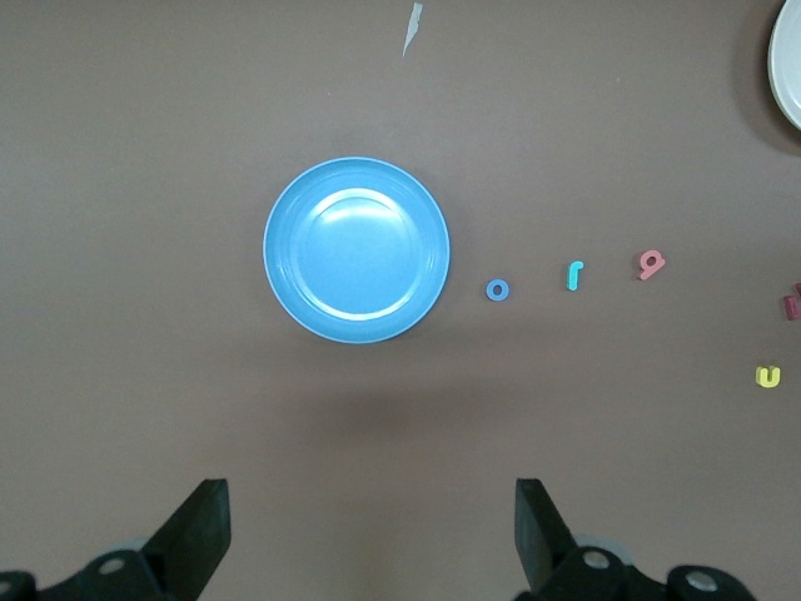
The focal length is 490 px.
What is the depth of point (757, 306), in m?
0.552
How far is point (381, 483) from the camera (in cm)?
57.8
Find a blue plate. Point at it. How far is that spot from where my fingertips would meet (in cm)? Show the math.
Where the fingertips would meet: at (373, 489), depth ≈ 16.4 cm
Blue plate: at (357, 247), depth ≈ 53.3 cm
Ahead = object depth - fingertip depth = 53.3 - 16.4 = 36.9 cm
Right of the fingertips ≈ -4.1 cm
Down from the fingertips ≈ -12.7 cm
Total distance = √(ahead² + right² + down²) = √(36.9² + (-4.1)² + (-12.7)²) = 39.2 cm
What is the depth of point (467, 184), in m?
0.528
